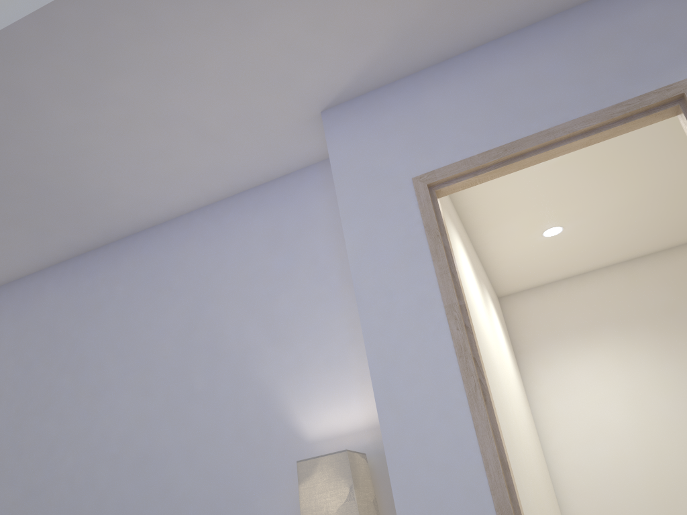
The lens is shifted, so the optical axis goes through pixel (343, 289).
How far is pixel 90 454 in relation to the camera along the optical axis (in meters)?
2.66

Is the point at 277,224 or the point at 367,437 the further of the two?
the point at 277,224

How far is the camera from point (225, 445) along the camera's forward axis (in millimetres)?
2421

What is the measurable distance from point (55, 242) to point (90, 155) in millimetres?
739

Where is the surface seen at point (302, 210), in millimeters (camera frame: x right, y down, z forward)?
(-181, -354, 2652)

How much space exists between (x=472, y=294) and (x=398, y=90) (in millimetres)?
986

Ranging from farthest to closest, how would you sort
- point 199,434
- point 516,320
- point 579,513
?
point 516,320 → point 579,513 → point 199,434

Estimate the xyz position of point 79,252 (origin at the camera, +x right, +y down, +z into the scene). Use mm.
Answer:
(-1367, -191, 3076)

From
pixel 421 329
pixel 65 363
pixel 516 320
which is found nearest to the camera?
pixel 421 329

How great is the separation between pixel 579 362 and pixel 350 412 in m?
2.71

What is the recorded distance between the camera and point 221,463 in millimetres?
2403

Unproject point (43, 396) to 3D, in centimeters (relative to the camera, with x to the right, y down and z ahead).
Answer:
(-146, 52, 288)

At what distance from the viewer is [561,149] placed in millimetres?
2014

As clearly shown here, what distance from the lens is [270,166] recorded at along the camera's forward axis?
8.79ft

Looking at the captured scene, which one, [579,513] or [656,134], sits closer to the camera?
[656,134]

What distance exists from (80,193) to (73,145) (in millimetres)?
332

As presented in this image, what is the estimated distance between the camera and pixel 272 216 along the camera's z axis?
2.70m

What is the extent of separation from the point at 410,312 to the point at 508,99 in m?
0.84

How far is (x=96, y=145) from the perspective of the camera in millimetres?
2365

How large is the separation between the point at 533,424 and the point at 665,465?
870mm

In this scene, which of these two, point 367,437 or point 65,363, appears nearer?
point 367,437

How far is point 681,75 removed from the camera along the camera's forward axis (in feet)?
6.20

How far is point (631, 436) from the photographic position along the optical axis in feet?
13.4
